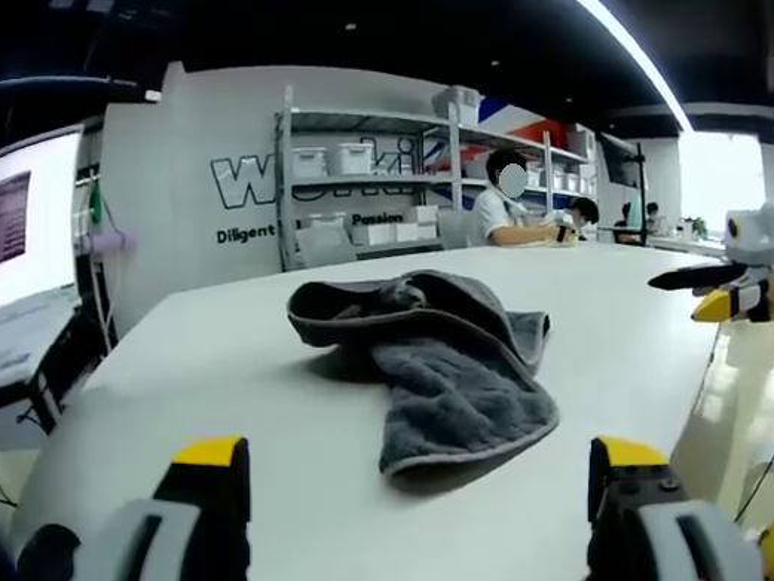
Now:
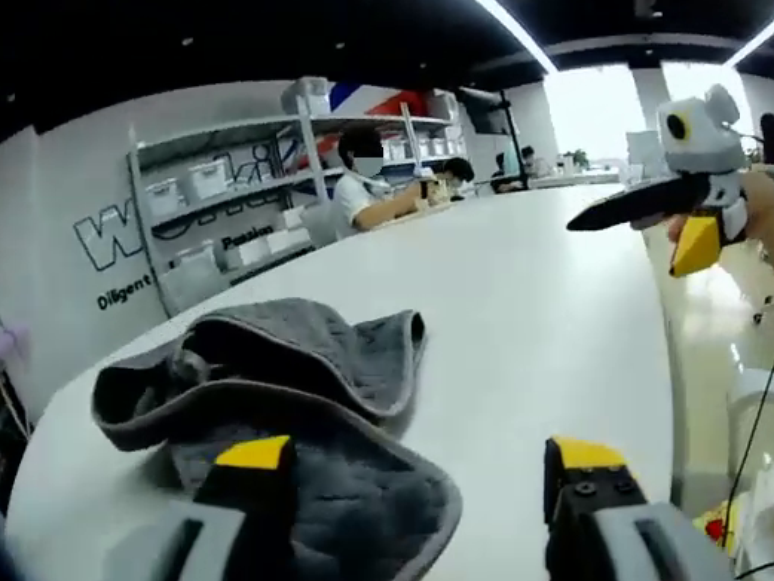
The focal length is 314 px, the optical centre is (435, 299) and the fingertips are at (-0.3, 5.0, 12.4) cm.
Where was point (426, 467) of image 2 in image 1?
[544, 394]
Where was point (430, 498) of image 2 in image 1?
[544, 408]
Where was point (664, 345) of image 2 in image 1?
[701, 383]
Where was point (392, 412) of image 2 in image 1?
[529, 363]
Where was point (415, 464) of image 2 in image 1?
[538, 391]
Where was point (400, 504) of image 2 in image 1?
[527, 405]
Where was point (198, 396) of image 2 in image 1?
[417, 315]
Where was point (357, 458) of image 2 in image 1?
[506, 377]
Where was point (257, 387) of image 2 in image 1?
[457, 322]
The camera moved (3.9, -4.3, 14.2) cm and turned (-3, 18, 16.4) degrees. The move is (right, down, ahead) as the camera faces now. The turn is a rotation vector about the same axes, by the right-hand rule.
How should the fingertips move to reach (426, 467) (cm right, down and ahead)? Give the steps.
In image 1: (544, 394)
Lens distortion: too large to triangulate
Depth ≈ 16.6 cm
Right of the camera ≈ -0.5 cm
Down from the camera ≈ 9.9 cm
From the fingertips = (right, down, depth) − fingertips = (-0.5, 9.9, 16.6) − (-0.3, 5.0, 12.4) = (-0.2, 4.9, 4.2) cm
Between the fingers? no
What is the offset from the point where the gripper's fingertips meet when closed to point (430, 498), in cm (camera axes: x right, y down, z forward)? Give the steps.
In image 1: (544, 408)
Lens distortion: too large to triangulate
Depth ≈ 14.5 cm
Right of the camera ≈ -0.3 cm
Down from the camera ≈ 10.7 cm
From the fingertips = (right, down, depth) − fingertips = (-0.3, 10.7, 14.5) − (-0.3, 5.0, 12.4) = (0.0, 5.7, 2.1) cm
Between the fingers? no
